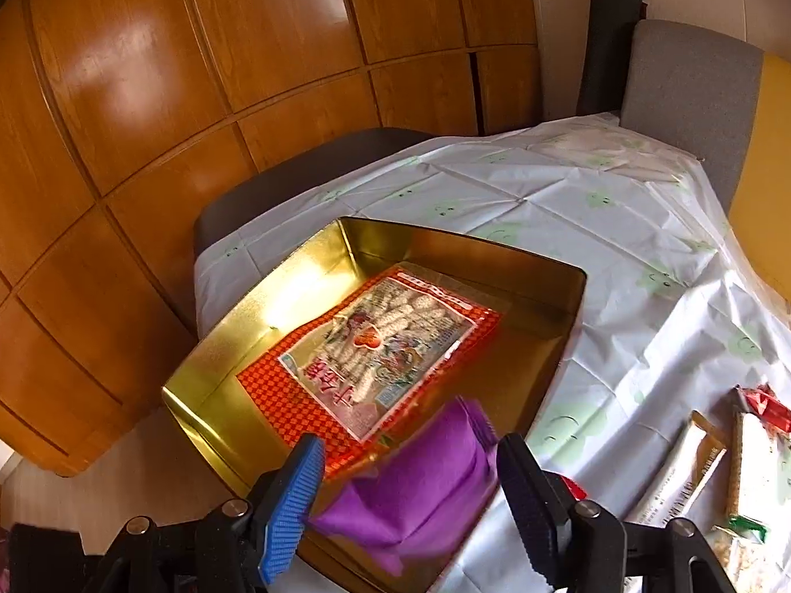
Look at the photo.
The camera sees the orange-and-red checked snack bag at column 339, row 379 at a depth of 11 in.
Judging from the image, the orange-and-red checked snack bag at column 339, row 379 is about 8 in long.
